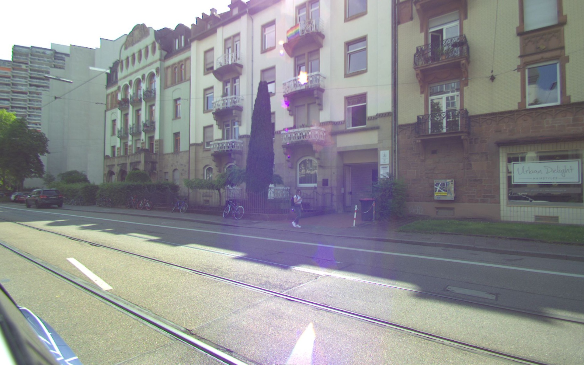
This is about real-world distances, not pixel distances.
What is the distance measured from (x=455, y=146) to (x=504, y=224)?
197 inches

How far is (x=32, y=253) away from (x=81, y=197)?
1065 inches

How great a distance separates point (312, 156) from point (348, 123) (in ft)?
10.3

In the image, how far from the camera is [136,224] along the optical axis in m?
14.1

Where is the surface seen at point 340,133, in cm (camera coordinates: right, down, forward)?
(334, -296, 1919)

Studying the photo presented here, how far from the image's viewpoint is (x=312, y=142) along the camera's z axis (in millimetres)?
19304

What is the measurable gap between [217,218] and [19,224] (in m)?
8.66

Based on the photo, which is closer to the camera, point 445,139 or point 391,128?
point 445,139

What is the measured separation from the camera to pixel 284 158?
22.4 m

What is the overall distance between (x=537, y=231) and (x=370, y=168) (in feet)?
45.9

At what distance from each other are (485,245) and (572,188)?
7.45m

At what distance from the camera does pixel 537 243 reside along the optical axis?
8734 mm

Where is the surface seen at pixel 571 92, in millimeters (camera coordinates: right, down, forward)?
(12075, -3663, 12904)

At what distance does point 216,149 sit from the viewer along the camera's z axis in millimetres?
25000

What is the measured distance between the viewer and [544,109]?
526 inches

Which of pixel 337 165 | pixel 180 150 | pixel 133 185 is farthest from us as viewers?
pixel 180 150

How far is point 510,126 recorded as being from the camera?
14082 mm

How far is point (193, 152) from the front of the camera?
94.7 ft

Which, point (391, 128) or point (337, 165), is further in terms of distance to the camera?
point (337, 165)

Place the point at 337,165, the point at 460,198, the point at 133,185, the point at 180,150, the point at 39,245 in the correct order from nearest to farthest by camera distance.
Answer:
the point at 39,245
the point at 460,198
the point at 337,165
the point at 133,185
the point at 180,150

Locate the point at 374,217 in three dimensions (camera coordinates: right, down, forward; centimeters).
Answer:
(412, 168, 1441)

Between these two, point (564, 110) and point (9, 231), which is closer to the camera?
point (9, 231)

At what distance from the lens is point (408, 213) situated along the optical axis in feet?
55.0
